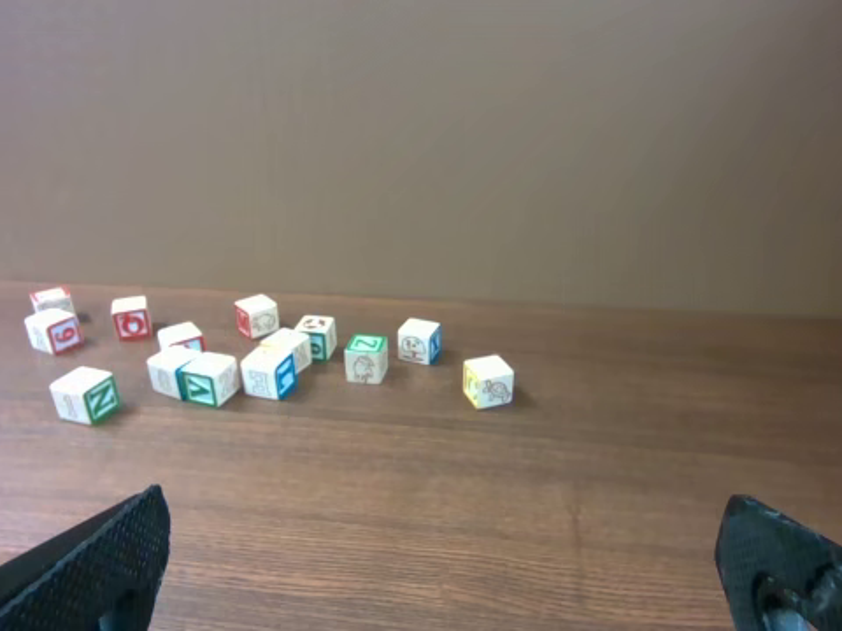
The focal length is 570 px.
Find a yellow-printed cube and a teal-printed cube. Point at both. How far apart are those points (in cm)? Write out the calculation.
Yellow-printed cube: at (488, 381), depth ≈ 44.1 cm
Teal-printed cube: at (207, 375), depth ≈ 43.3 cm
Offset in the image plane ≈ 21.4 cm
Depth offset = 44.1 − 43.3 = 0.8 cm
Total distance = √(offset in the image plane² + depth offset²) = √(21.4² + 0.8²) = 21.4 cm
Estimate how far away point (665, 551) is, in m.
0.33
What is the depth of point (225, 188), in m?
0.60
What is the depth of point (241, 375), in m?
0.48
